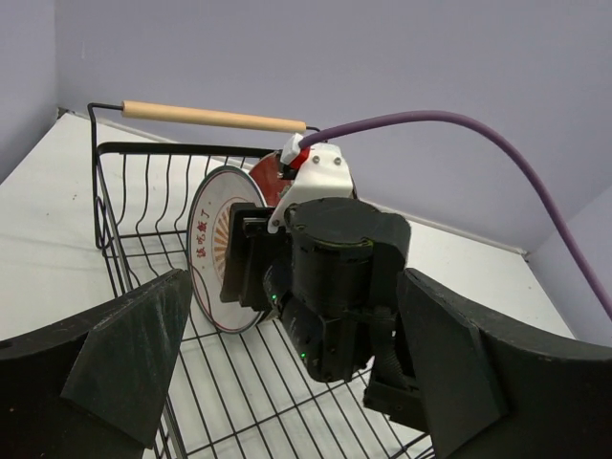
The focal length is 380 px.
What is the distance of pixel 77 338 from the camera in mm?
79

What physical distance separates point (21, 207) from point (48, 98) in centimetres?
26.1

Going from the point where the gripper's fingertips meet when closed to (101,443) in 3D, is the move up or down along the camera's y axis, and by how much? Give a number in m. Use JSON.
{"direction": "down", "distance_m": 0.033}

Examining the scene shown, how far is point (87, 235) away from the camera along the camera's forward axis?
496 millimetres

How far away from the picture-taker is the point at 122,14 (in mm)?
588

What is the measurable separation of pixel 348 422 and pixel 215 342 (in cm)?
18.7

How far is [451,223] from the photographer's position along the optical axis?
953 mm

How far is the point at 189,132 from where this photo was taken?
0.736m

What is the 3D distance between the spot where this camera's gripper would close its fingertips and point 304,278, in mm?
74

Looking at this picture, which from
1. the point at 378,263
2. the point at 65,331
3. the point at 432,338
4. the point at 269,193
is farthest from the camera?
the point at 269,193

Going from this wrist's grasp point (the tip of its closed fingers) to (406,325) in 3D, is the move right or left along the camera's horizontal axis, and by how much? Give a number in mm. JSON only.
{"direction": "right", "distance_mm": 42}

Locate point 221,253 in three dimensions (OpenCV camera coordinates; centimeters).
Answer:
(-11.0, 2.4, 47.2)

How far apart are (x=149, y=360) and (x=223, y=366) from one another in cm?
34.9

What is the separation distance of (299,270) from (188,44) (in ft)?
1.839

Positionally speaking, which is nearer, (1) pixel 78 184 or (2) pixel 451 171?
(1) pixel 78 184

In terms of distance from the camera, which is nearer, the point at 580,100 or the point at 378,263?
the point at 378,263

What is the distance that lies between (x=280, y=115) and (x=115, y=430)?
27.15 inches

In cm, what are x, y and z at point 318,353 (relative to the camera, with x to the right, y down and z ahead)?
(0.6, 7.6, 23.9)

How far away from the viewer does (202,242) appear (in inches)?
19.69

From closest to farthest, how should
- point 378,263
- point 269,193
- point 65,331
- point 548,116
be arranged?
point 65,331
point 378,263
point 269,193
point 548,116

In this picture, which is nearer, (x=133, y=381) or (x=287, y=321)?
(x=133, y=381)

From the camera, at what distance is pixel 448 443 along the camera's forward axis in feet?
0.324

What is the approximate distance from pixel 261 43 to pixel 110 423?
655 mm

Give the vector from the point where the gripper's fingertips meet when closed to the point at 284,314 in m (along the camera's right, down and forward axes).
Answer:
(-0.012, 0.041, 0.121)

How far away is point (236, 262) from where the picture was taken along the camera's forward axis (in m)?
0.319

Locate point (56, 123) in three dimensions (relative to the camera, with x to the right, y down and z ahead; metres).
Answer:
(-0.427, -0.188, 0.627)

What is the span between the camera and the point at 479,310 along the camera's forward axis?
9.7 cm
